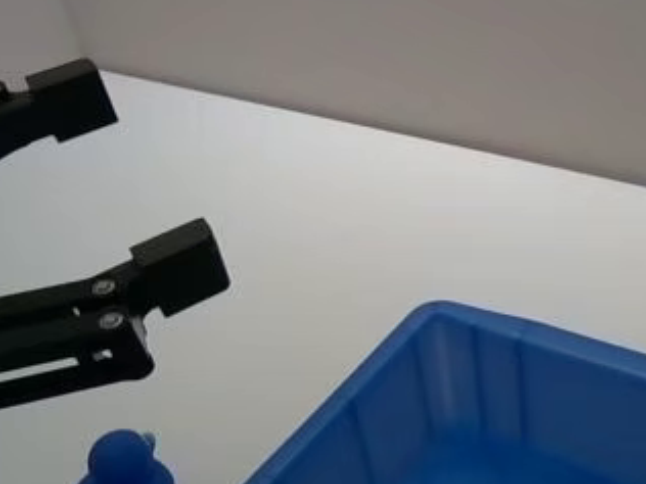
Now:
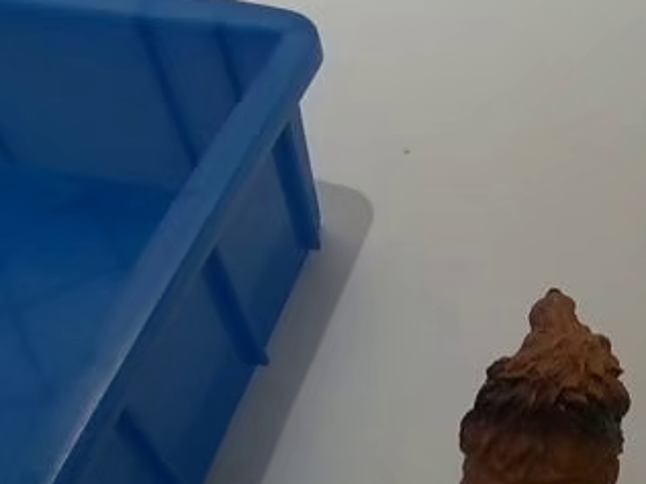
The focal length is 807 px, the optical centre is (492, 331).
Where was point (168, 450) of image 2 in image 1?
out of view
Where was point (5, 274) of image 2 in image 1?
out of view
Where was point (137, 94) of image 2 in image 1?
out of view
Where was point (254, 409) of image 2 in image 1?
out of view
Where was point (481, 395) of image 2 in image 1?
out of view
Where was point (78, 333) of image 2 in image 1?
out of view
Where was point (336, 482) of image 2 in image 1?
out of view
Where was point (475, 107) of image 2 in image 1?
out of view
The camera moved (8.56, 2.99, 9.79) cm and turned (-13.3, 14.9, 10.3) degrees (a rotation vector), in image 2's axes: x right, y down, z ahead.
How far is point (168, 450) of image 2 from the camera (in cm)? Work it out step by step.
Match in image 1: out of view, so can't triangulate
Estimated depth ≈ 18.7 cm
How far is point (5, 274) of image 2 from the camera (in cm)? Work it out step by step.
Match in image 1: out of view, so can't triangulate
Estimated depth ≈ 25.0 cm
